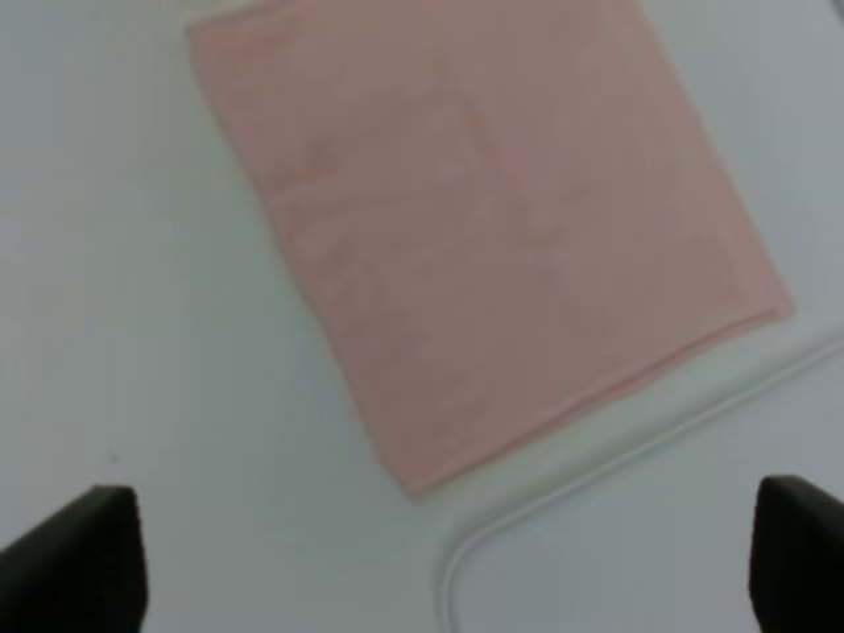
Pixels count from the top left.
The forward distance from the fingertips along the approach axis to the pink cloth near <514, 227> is 11.4 inches.
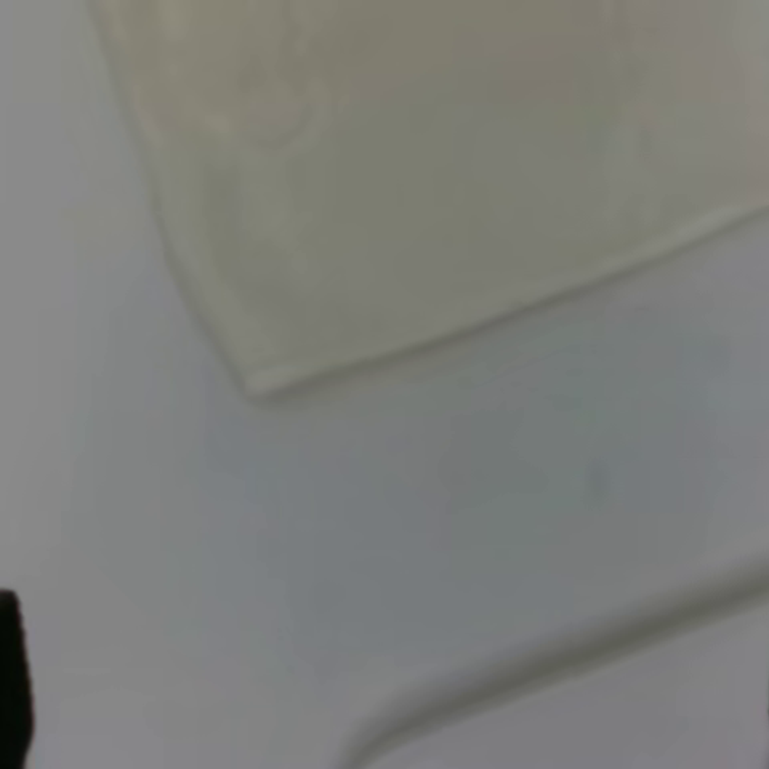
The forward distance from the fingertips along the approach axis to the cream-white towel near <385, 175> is 6.2 inches.
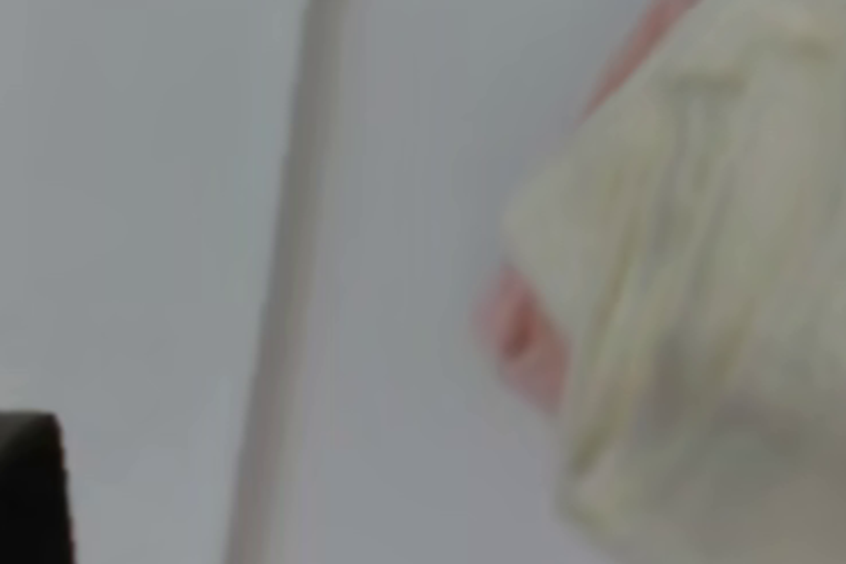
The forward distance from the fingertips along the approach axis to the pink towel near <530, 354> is 6.8 inches.
